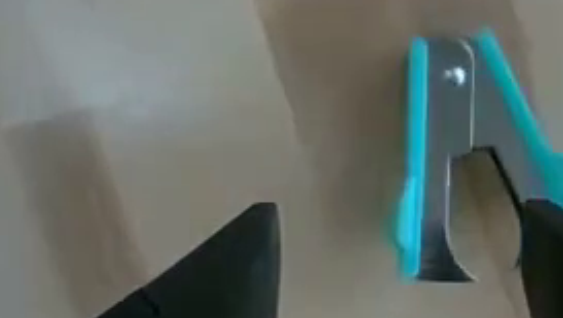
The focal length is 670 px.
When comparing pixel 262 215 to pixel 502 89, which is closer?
pixel 262 215

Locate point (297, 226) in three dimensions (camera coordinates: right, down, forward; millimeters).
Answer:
(5, 16, 165)

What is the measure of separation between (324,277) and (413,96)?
0.163 feet

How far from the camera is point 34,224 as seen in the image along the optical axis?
165 millimetres

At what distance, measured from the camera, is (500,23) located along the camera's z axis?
160 millimetres

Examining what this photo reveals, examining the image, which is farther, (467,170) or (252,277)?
(467,170)

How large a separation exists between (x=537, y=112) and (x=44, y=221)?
0.122 metres

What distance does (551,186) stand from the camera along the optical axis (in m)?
0.155

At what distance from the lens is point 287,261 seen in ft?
0.545

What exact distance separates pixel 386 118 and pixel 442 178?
20mm

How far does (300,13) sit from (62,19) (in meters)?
0.055

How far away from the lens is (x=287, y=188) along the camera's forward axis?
164 mm

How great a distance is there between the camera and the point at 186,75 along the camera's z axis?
0.162 metres

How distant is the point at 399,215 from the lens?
0.531 ft

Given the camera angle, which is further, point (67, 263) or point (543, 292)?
point (67, 263)

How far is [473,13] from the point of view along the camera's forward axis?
160 mm

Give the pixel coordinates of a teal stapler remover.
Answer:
(438, 129)

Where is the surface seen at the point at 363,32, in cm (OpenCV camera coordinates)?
(2.0, -3.1, 16.1)
